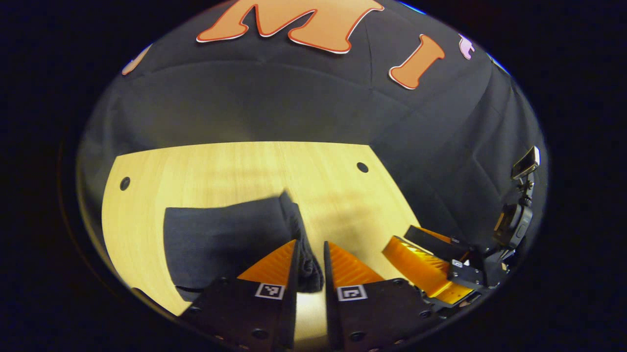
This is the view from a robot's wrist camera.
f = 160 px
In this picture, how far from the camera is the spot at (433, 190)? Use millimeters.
Approx. 803 millimeters

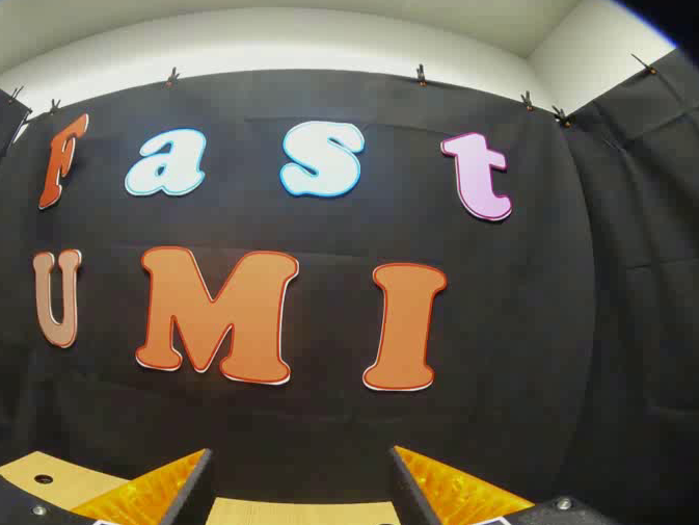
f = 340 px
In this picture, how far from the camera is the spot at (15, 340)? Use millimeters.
Approx. 538 millimeters

